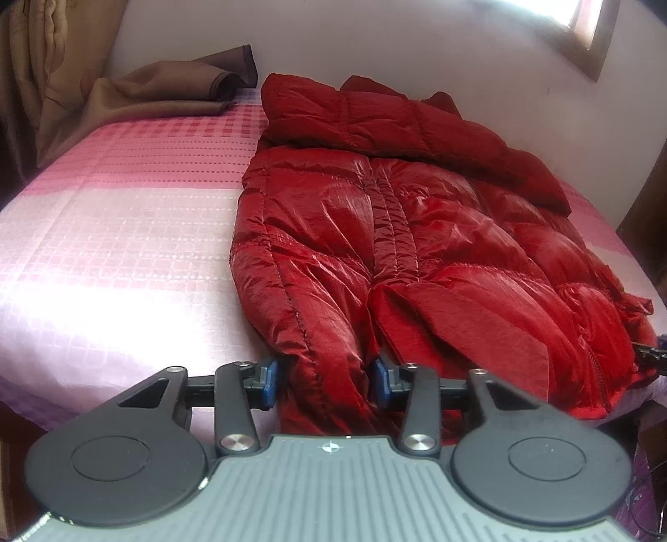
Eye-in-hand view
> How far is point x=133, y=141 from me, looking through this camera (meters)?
0.32 m
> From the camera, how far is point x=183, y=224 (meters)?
0.23 m
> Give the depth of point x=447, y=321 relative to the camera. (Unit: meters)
0.15 m
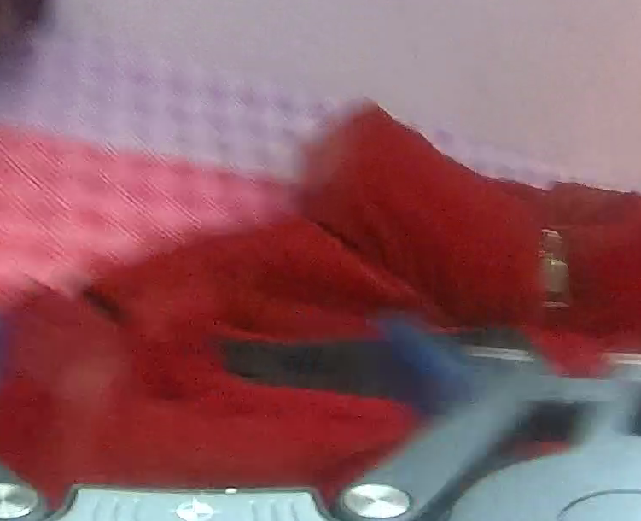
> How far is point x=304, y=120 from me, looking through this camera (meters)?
0.41 m
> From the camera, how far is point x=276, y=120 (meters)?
0.41 m
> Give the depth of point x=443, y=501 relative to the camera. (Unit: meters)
0.07 m
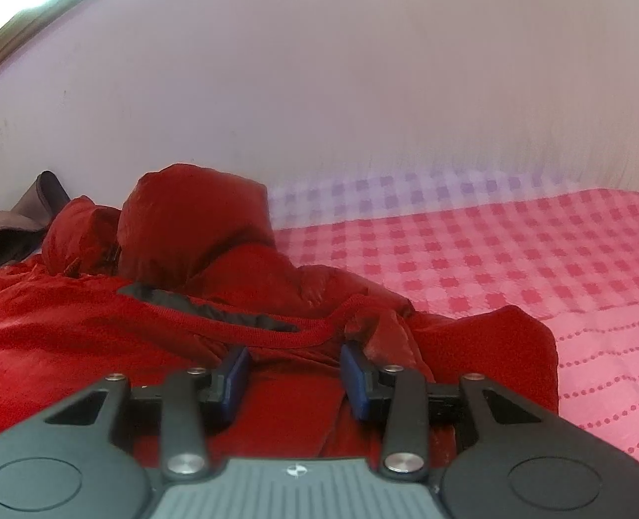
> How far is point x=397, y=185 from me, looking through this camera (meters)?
0.38 m
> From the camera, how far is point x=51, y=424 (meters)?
0.06 m
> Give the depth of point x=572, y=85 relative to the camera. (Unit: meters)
0.29 m
